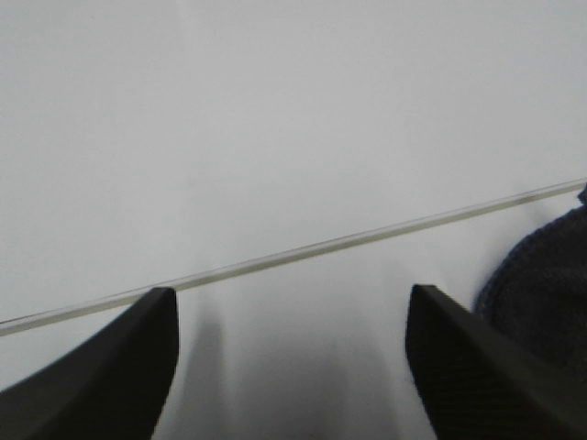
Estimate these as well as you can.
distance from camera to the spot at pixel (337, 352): 15 cm
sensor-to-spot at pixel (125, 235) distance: 18 cm
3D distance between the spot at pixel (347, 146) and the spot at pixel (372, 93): 4 cm
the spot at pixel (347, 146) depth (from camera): 20 cm
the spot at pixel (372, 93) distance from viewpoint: 23 cm
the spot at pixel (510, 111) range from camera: 21 cm
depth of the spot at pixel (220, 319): 16 cm
